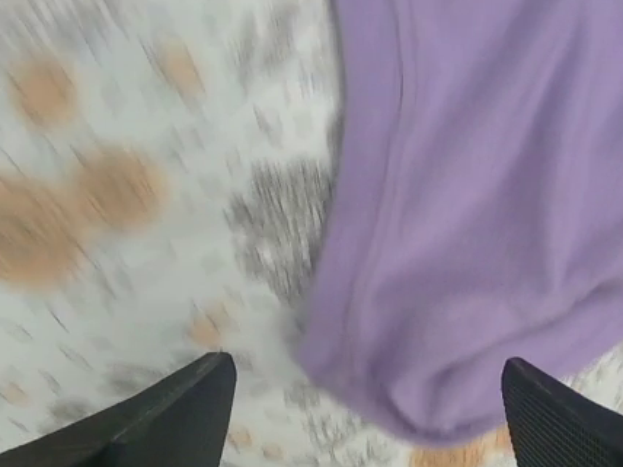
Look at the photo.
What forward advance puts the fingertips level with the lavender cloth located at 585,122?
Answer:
Approx. 107 mm
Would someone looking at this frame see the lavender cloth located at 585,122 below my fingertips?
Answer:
No
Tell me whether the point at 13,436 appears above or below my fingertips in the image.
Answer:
Below
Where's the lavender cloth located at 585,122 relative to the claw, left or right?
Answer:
Right
